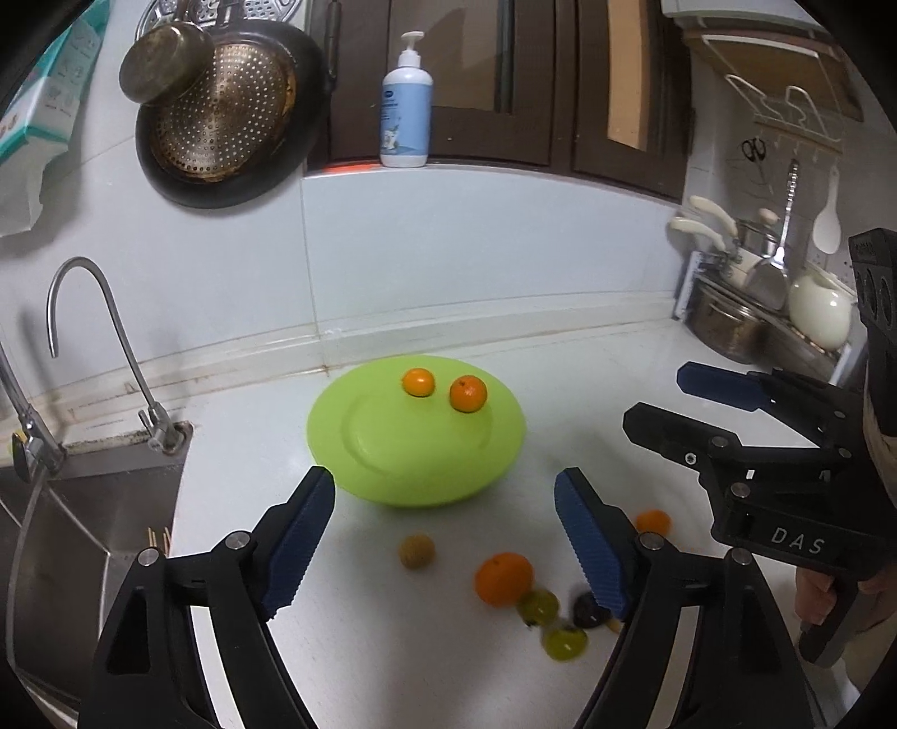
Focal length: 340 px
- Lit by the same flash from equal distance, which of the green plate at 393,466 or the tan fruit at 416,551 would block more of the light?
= the green plate
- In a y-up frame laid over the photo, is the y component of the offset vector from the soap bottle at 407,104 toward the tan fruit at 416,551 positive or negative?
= negative
